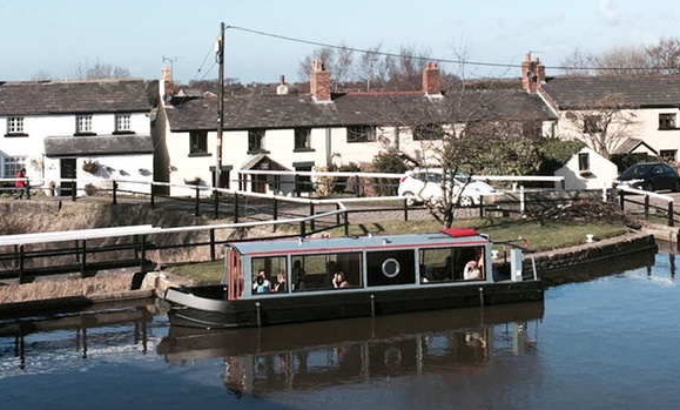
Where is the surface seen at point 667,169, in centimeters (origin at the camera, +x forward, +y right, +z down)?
(3818, 1309, -141)

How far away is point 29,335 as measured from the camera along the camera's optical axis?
19977 millimetres

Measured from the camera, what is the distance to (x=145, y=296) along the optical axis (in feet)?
75.7

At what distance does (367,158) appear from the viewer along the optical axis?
45.5m

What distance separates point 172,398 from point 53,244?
16273mm

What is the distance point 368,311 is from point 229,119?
2650 centimetres

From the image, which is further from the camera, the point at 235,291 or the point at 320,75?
the point at 320,75

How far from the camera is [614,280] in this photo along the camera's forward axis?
24756 mm

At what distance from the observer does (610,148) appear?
160 ft

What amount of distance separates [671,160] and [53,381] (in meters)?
40.2

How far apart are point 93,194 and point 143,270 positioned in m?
15.1

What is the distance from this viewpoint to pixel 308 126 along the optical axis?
4502 cm

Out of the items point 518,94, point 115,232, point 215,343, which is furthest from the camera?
point 518,94

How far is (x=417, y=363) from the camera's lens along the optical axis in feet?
56.4

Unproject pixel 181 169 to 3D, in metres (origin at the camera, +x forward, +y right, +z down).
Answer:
(43.07, -7.17, -1.59)

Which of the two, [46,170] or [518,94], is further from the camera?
[518,94]

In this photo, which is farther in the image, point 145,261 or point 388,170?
point 388,170

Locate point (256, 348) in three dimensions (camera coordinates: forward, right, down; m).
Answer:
(18.32, -1.60, 2.75)

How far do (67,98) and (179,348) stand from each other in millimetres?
28356

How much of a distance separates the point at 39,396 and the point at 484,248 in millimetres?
9832

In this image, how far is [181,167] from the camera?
4311 centimetres

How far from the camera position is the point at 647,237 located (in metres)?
29.5

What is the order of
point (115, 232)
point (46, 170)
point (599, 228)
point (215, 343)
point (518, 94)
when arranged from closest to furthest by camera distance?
1. point (215, 343)
2. point (115, 232)
3. point (599, 228)
4. point (46, 170)
5. point (518, 94)
